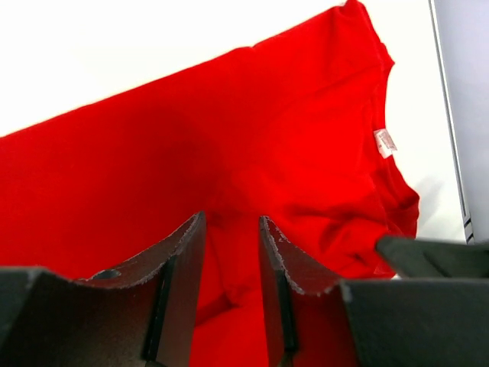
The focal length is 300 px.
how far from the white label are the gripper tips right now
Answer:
21.9 centimetres.
